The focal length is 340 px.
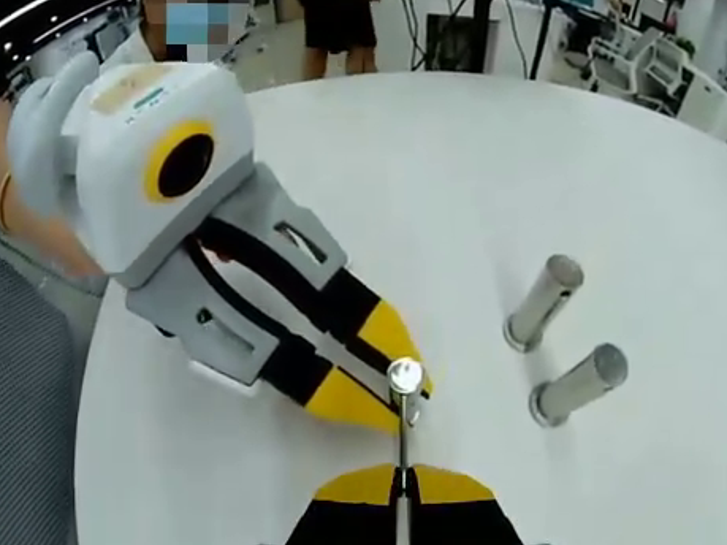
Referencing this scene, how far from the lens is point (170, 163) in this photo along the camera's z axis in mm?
80

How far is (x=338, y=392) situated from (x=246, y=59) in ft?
12.818

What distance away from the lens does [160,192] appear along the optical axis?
0.084 metres

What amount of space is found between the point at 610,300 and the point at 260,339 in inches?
8.89

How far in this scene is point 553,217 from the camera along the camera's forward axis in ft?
0.787

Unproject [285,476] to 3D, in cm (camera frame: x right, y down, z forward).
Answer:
(-4.2, 10.3, 14.7)

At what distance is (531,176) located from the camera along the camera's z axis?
0.272 metres

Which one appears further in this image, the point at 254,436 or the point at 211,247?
the point at 254,436

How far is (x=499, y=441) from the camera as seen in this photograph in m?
0.148

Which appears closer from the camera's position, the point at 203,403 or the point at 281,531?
the point at 281,531

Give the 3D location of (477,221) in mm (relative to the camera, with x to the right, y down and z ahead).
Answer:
(84, -40, 240)

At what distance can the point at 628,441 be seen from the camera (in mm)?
134

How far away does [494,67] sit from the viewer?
155.9 centimetres

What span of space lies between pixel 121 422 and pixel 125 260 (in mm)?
155

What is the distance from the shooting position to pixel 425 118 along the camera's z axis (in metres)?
0.338

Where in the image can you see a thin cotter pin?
[401,434]

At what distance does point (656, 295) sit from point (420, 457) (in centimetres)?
22.3

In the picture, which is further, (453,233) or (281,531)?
(453,233)
